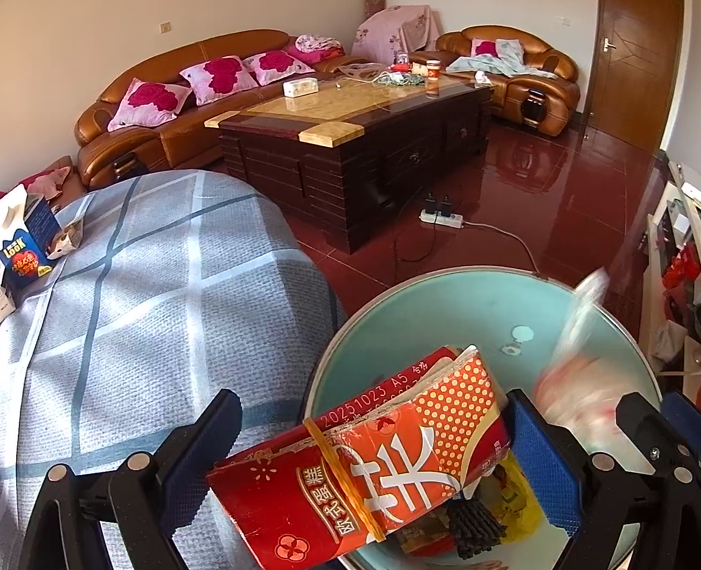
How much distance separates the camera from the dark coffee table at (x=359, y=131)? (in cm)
90.4

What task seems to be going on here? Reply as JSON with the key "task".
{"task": "putting a red package into a round bin"}

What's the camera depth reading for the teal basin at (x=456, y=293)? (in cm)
22.5

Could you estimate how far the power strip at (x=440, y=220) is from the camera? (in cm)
123.9

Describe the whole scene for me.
This is a living room with brown leather seating, a dark wooden coffee table and a shiny reddish floor. In the foreground, a gripper holds a red package with an orange band around it above a round, pale teal container with some items inside. A surface covered with a blue-grey checked cloth is on the left, and a cluttered shelf is on the right.

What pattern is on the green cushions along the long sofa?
The cushions aren't green; they are pale pink with large dark pink flowers.

